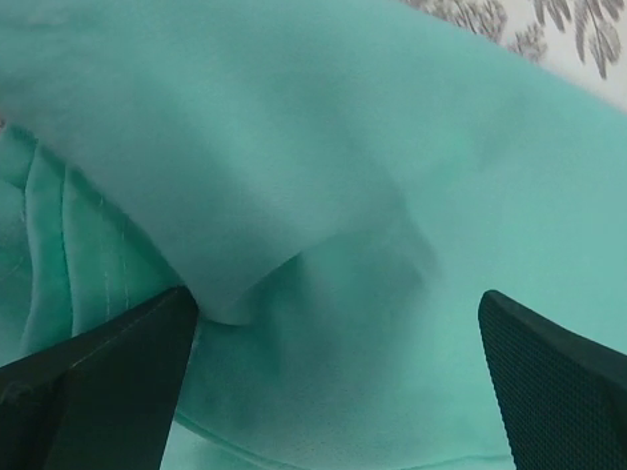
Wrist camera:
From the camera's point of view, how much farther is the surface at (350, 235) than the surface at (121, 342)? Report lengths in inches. The surface at (350, 235) sits 2.3 in further back.
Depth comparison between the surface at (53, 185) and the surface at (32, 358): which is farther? Farther: the surface at (53, 185)
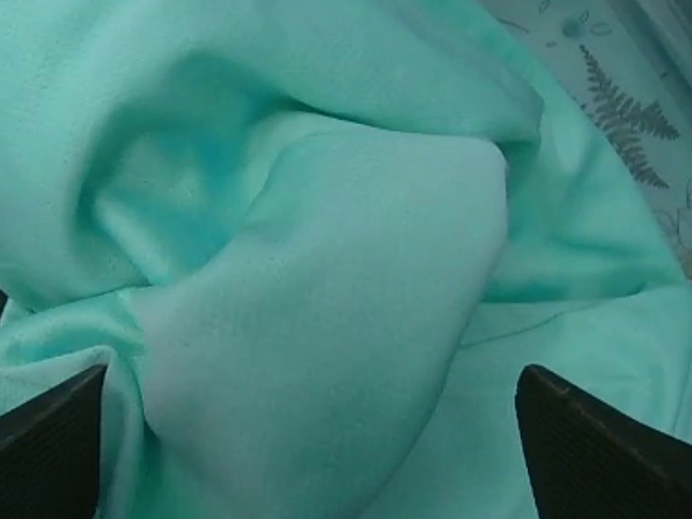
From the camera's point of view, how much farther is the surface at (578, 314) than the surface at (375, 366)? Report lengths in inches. The surface at (578, 314) sits 3.5 in further back.
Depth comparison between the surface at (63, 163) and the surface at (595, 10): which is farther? Farther: the surface at (595, 10)
